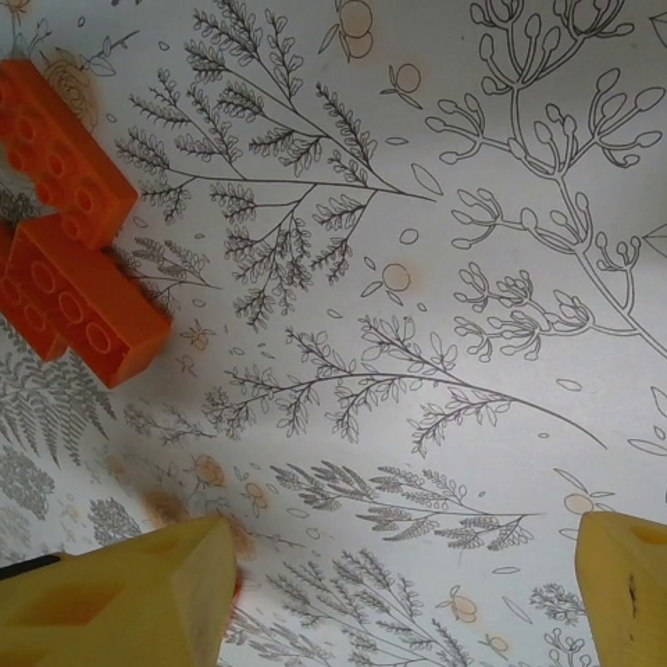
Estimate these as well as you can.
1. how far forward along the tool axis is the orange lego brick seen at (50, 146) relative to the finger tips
13.5 cm.
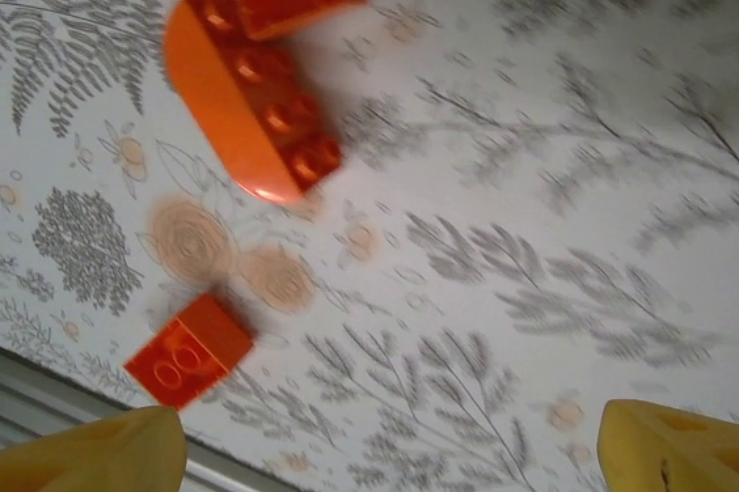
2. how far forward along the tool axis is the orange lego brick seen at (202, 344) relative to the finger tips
9.2 cm.
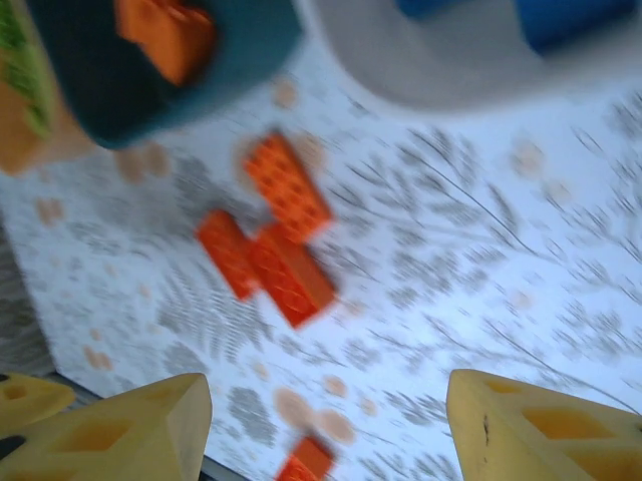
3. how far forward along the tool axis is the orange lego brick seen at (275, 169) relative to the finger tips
15.8 cm.
